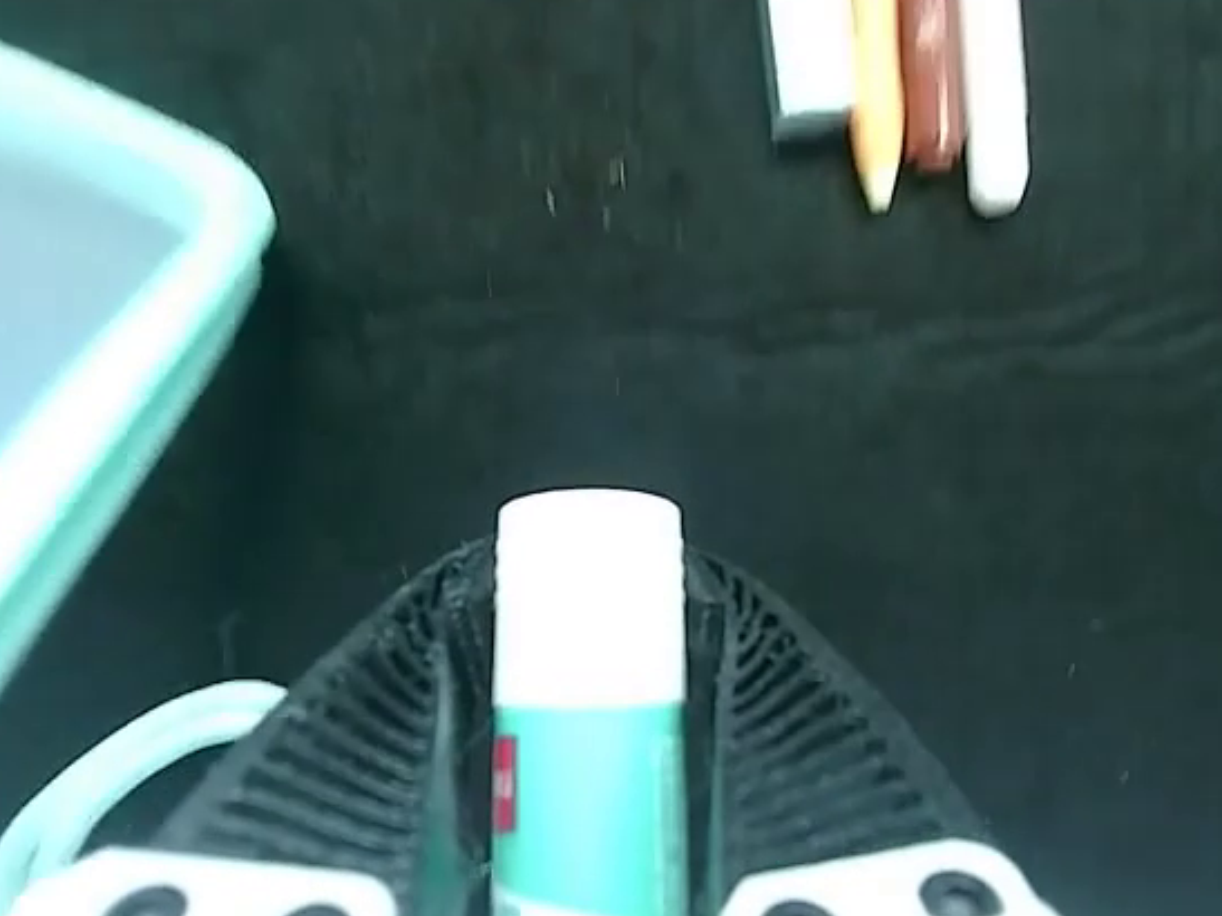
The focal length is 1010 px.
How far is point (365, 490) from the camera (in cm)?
23.5
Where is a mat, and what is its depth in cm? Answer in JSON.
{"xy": [1073, 546], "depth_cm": 22.9}
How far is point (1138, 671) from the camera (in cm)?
22.6
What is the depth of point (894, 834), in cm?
8.5
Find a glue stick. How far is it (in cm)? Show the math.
Position in the image: (586, 758)
Endpoints: (494, 728), (684, 728)
Span in pixels = 684 - 494 = 190 px
Real span: about 2.1 cm
Distance from the camera = focal length * real span / span in pixels = 1010 * 2.1 / 190 = 11.2 cm
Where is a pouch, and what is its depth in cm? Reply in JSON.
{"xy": [45, 374], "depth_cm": 23.4}
